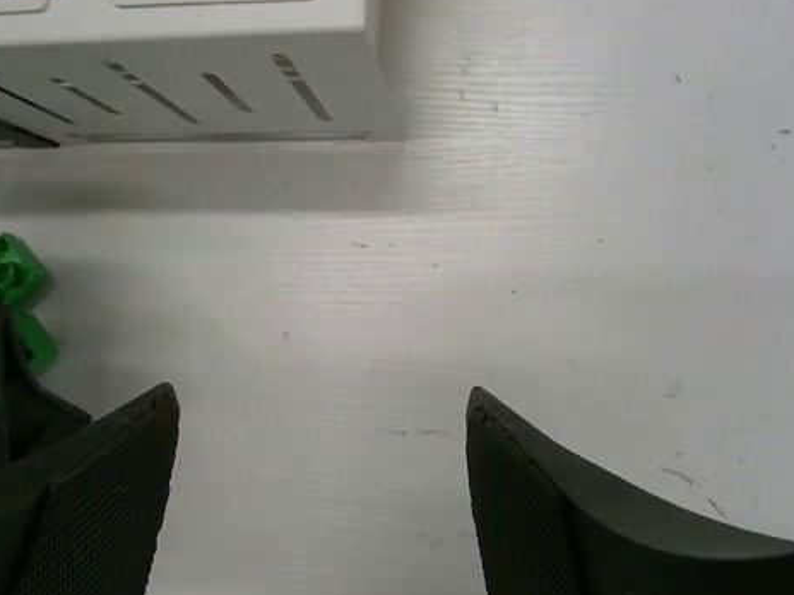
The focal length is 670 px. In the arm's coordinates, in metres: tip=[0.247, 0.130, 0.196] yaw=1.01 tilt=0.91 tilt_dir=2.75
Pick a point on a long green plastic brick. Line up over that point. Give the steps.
Long green plastic brick: at (7, 274)
Going straight down, the gripper lands at: (411, 362)
Gap right in the image: about -0.218 m
Gap up in the image: about 0.044 m
Image right, in the arm's axes = (cos(yaw), sin(yaw)) = (cos(1.01), sin(1.01)) = (0.532, 0.847)
Image up, in the arm's axes = (-sin(yaw), cos(yaw)) = (-0.847, 0.532)
Move = gap right * image right + gap up * image up = -0.218 * (0.532, 0.847) + 0.044 * (-0.847, 0.532) = (-0.153, -0.161) m
Target = tip + move = (0.247, 0.130) + (-0.153, -0.161) = (0.094, -0.031) m
Length of the move = sqrt((-0.153)^2 + (-0.161)^2) = 0.222 m
Lined up already (within 0.02 m)? 0.222 >= 0.02, so no
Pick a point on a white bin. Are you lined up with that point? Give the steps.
White bin: at (98, 60)
Going straight down, the gripper lands at: (411, 362)
Gap right in the image: about -0.097 m
Gap up in the image: about 0.109 m
Image right, in the arm's axes = (cos(yaw), sin(yaw)) = (cos(1.01), sin(1.01)) = (0.532, 0.847)
Image up, in the arm's axes = (-sin(yaw), cos(yaw)) = (-0.847, 0.532)
Move = gap right * image right + gap up * image up = -0.097 * (0.532, 0.847) + 0.109 * (-0.847, 0.532) = (-0.144, -0.024) m
Target = tip + move = (0.247, 0.130) + (-0.144, -0.024) = (0.103, 0.106) m
Length of the move = sqrt((-0.144)^2 + (-0.024)^2) = 0.146 m
Lined up (within 0.02 m)? 0.146 >= 0.02, so no
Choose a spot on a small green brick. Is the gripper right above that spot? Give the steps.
Small green brick: at (41, 347)
Going straight down, the gripper lands at: (411, 362)
Gap right in the image: about -0.193 m
Gap up in the image: about 0.004 m
Image right, in the arm's axes = (cos(yaw), sin(yaw)) = (cos(1.01), sin(1.01)) = (0.532, 0.847)
Image up, in the arm's axes = (-sin(yaw), cos(yaw)) = (-0.847, 0.532)
Move = gap right * image right + gap up * image up = -0.193 * (0.532, 0.847) + 0.004 * (-0.847, 0.532) = (-0.106, -0.161) m
Target = tip + move = (0.247, 0.130) + (-0.106, -0.161) = (0.141, -0.031) m
Length of the move = sqrt((-0.106)^2 + (-0.161)^2) = 0.193 m
Lined up (within 0.02 m)? 0.193 >= 0.02, so no
